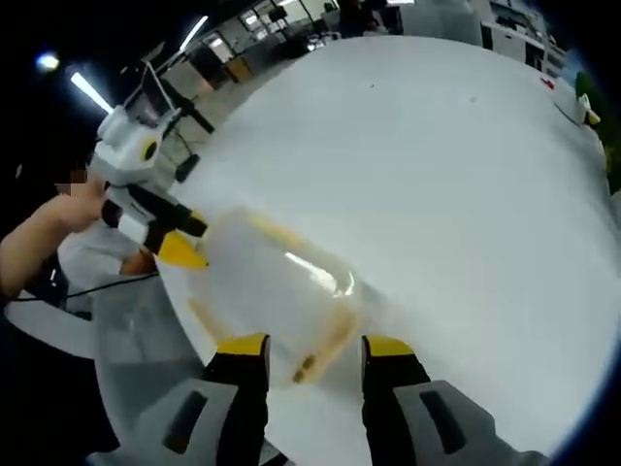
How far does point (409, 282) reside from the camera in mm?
180

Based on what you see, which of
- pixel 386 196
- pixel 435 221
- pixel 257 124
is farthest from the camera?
pixel 257 124

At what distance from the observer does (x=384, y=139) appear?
26.3cm

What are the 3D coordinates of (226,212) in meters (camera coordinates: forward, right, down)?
(0.334, -0.152, -0.046)

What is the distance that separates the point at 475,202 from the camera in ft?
0.582

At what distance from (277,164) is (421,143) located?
9.10 inches

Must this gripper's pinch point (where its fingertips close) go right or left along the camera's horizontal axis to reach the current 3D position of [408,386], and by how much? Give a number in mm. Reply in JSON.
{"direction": "right", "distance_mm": 24}

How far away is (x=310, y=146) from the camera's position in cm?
31.8

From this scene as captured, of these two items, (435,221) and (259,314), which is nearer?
(435,221)

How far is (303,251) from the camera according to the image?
24.0 centimetres

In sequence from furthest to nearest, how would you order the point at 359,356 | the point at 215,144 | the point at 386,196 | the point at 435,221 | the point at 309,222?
1. the point at 215,144
2. the point at 309,222
3. the point at 386,196
4. the point at 435,221
5. the point at 359,356

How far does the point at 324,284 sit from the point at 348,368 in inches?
3.61

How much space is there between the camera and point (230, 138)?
0.479m

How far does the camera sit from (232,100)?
123.50 inches

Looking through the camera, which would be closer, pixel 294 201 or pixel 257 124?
pixel 294 201

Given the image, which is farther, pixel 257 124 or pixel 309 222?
pixel 257 124

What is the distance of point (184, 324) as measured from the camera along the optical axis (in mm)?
272

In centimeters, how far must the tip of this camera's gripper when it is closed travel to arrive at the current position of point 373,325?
7.3

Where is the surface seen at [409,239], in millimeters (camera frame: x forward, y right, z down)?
(196, 99, 1)

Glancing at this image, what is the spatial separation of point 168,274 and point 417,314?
440mm

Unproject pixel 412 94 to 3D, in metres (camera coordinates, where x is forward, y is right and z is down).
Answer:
(0.287, 0.189, -0.275)

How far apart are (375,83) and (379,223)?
35.4cm

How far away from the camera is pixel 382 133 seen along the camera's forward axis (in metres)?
0.270

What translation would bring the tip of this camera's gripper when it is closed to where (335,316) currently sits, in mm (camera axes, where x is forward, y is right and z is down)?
(68, 10, 23)

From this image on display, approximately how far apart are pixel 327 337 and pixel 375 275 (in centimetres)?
7.9

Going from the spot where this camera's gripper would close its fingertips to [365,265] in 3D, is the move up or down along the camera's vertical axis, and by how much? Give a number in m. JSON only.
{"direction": "up", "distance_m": 0.028}

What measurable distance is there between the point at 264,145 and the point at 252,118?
183 millimetres
